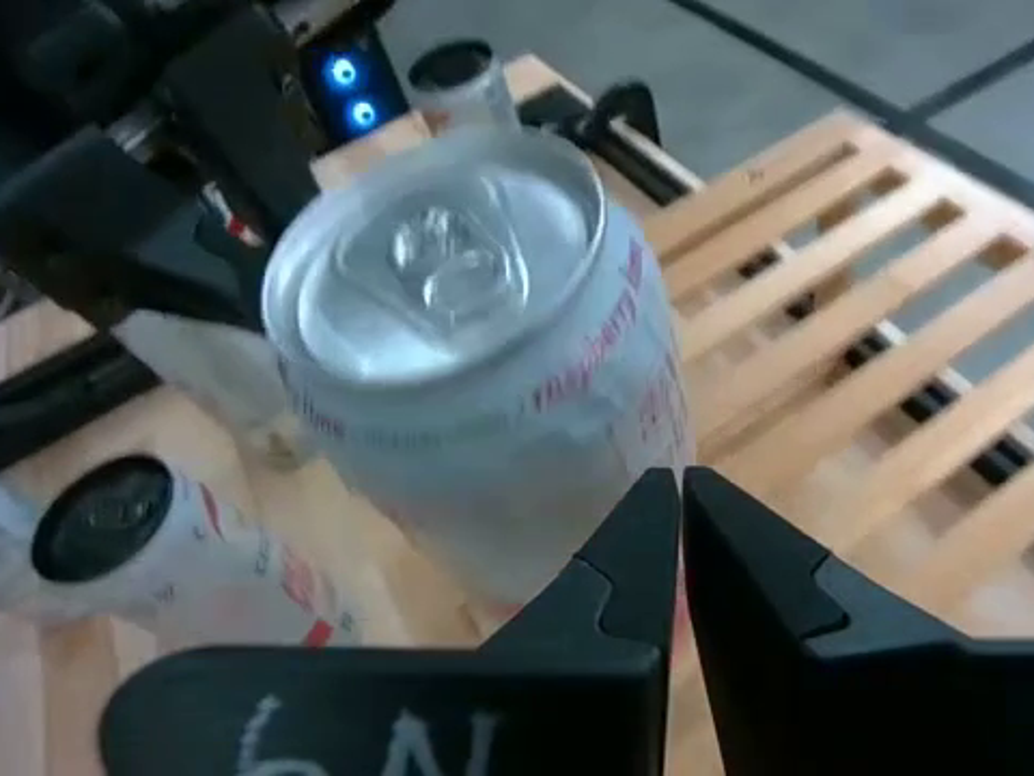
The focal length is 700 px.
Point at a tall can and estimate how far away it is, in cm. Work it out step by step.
Position in the image: (470, 333)
Opposite edges: (336, 465), (640, 232)
Apparent size = sqrt((640 - 336)^2 + (465 - 232)^2) = 383 px
Physical size ≈ 6.0 cm
Depth = focal length * physical size / apparent size = 700 * 6.0 / 383 = 11.0 cm
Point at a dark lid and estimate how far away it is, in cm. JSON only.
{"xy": [102, 518], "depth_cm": 26.2}
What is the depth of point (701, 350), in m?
0.239
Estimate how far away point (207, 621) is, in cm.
28.7
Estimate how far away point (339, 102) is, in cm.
182.8
